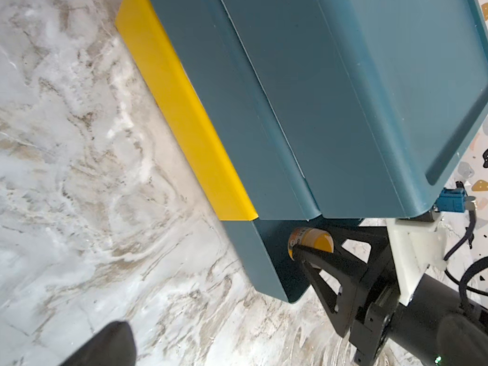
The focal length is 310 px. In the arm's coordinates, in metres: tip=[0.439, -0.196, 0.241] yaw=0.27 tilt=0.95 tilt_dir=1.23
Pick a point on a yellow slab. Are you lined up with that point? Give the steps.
Yellow slab: pixel (145, 37)
Where the gripper would land if lowered straight down: (119, 277)
Error right in the picture ≈ -0.014 m (measured in the arm's xy plane; from this camera angle, the point appears right of the landing spot)
Error up in the picture ≈ 0.177 m
Picture right, in the arm's axes = (cos(yaw), sin(yaw)) = (cos(0.27), sin(0.27)) = (0.964, 0.267)
Picture up, in the arm's axes = (-sin(yaw), cos(yaw)) = (-0.267, 0.964)
Move = error right · picture right + error up · picture up = -0.014 · (0.964, 0.267) + 0.177 · (-0.267, 0.964) = (-0.061, 0.167) m
New position = tip + move = (0.439, -0.196) + (-0.061, 0.167) = (0.378, -0.029) m
Length of the move = √((-0.061)² + 0.167²) = 0.178 m
Lined up (within 0.02 m)? 0.178 ≥ 0.02, so no
